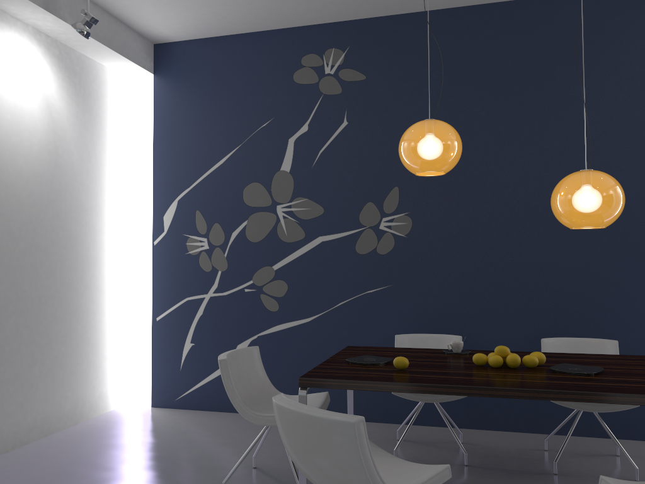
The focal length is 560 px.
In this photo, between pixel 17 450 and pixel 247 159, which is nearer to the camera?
pixel 17 450

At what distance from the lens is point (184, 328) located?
17.2ft

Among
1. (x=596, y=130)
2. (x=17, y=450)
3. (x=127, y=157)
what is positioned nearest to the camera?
(x=17, y=450)

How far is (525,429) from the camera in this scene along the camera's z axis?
443 cm

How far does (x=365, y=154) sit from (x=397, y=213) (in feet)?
1.92

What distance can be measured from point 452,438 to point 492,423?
1.40 ft

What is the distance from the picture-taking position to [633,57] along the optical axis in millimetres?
4331

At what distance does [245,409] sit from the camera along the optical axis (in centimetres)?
322

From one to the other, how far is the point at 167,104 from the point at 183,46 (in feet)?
1.88

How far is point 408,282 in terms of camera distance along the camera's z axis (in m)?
4.71

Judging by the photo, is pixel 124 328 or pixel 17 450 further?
pixel 124 328

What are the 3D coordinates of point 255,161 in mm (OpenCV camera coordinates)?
(-615, -736, 5118)

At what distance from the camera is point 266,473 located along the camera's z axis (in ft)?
11.8

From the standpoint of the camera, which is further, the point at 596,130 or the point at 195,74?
the point at 195,74

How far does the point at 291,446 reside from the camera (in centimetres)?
217

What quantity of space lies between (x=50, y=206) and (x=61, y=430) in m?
1.83

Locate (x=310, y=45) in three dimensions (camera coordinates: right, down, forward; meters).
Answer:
(-0.11, -1.77, 5.02)

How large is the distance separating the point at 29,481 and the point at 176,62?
3758 millimetres

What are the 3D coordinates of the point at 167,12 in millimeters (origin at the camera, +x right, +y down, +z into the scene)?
(-1327, -1957, 4775)

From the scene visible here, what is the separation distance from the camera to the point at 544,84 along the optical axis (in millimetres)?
4494

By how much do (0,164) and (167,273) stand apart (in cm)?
177

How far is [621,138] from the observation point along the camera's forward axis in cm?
433

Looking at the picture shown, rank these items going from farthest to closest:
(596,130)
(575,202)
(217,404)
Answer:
(217,404) → (596,130) → (575,202)
